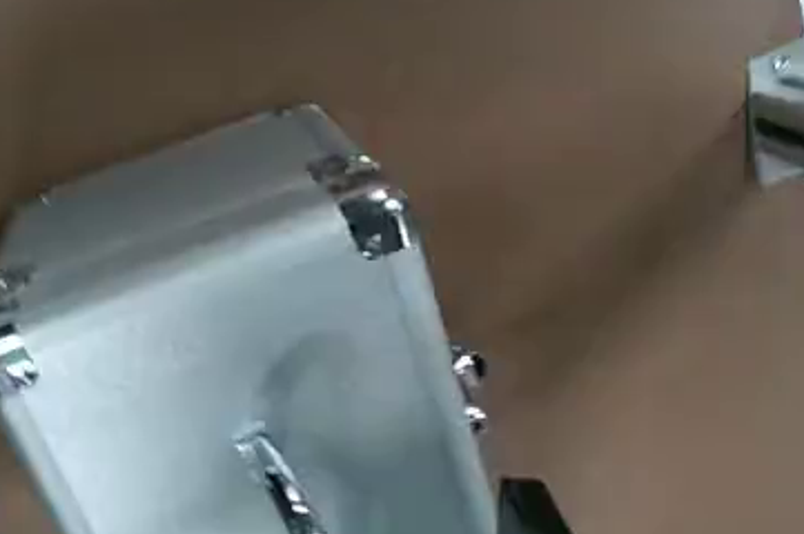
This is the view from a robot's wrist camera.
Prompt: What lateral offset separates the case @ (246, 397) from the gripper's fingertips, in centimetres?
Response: 1.1 left

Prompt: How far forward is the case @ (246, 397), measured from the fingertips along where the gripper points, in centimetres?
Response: 14.1

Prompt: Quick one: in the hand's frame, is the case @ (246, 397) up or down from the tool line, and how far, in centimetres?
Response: 3.2 down

